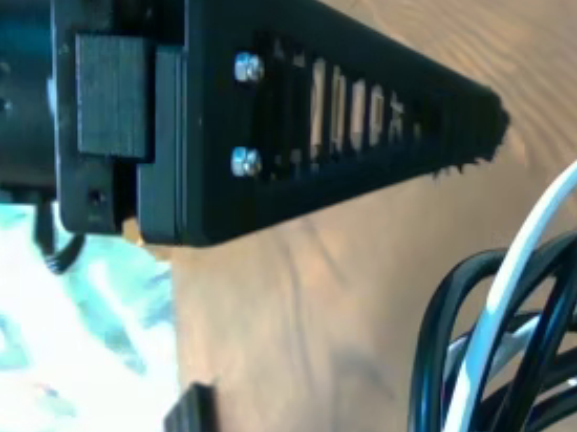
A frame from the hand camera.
I'd like the distance from the camera to the point at 353,393. 52.2 centimetres
distance from the point at 353,393 to the point at 17,114? 39.0 centimetres
How much further from the camera does the point at 376,428 appear to be than the point at 17,114? 28.9 centimetres
What's the camera depth reading for the point at 15,326? 110.7 centimetres
Tell me if the point at 26,112 is nearer to the camera than 36 centimetres. Return a boolean. true
The point at 175,139 is how far from the camera? 15.8 centimetres
is the camera less than 33 centimetres away from the point at 351,238
Return a boolean. false
